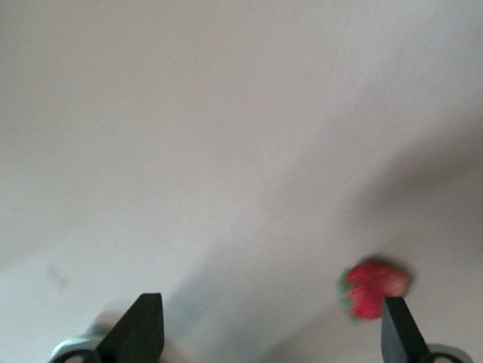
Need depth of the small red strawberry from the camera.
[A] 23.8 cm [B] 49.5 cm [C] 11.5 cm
[A]
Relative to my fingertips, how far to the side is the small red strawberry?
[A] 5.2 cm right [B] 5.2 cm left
[A]
